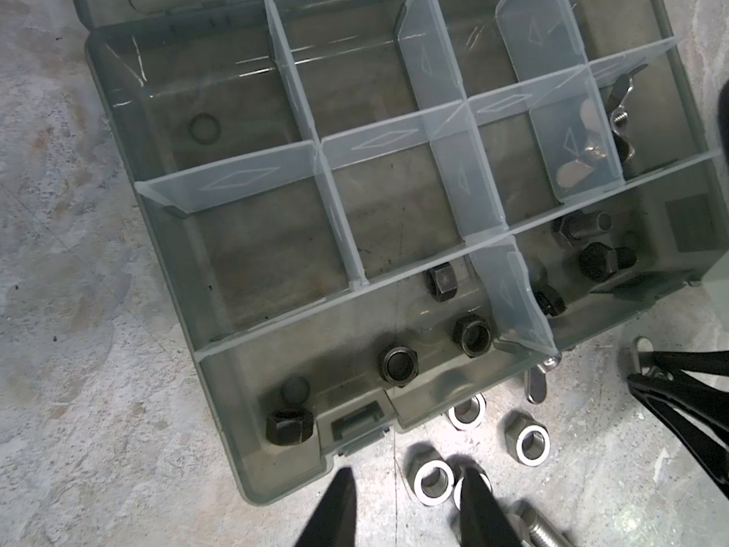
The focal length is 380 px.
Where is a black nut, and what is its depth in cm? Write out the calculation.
Position in the image: (288, 431)
Opposite edges: (266, 427), (313, 427)
Span in pixels = 313 - 266 = 47 px
Real span ≈ 2.3 cm
Distance = focal length * real span / span in pixels = 380 * 2.3 / 47 = 18.6 cm
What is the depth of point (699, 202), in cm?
24.0
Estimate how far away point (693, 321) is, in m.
0.28
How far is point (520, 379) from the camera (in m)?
0.25
